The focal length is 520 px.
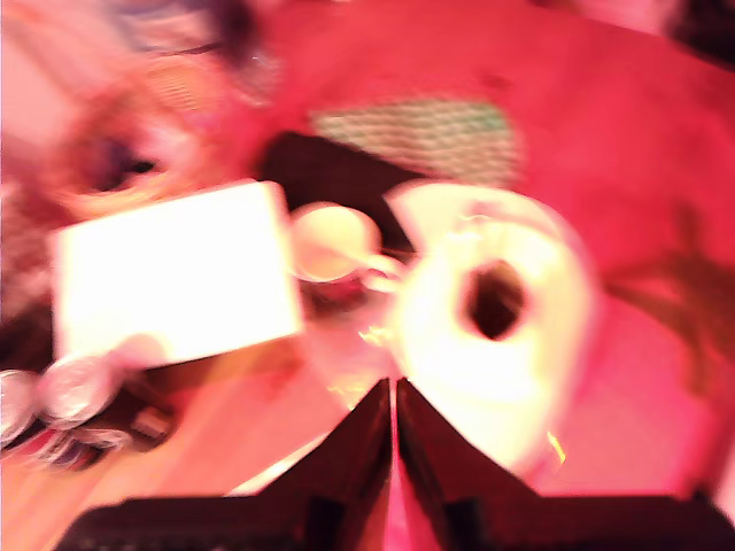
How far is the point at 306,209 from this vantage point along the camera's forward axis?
1.745ft

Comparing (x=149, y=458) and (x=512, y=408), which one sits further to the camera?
(x=149, y=458)

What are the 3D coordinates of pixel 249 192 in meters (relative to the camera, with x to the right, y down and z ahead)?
(-0.118, -0.084, 0.489)

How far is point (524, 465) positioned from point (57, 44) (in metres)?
0.653

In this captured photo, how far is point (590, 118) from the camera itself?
593 millimetres

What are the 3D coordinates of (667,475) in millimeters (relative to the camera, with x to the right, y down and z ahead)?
(226, 150, 403)

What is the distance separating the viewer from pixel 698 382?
0.433 metres

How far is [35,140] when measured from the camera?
604 mm

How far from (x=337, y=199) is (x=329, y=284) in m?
0.110

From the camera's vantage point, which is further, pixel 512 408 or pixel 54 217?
pixel 54 217

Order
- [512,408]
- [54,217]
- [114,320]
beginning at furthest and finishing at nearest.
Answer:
[54,217] → [114,320] → [512,408]

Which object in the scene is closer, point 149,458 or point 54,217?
point 149,458

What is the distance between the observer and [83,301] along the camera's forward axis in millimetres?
483

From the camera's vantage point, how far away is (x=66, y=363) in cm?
41.3

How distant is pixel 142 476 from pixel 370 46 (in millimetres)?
596

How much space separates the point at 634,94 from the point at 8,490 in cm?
76.8

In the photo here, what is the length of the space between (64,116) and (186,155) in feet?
0.779

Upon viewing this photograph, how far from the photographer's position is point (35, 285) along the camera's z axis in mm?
532

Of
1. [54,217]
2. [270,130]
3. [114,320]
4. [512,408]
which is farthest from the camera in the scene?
[270,130]

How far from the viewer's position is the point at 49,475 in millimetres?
483

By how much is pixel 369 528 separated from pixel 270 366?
0.421 metres

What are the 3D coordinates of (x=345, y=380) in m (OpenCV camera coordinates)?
(-0.028, 0.092, 0.483)

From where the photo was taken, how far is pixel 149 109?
0.600 m
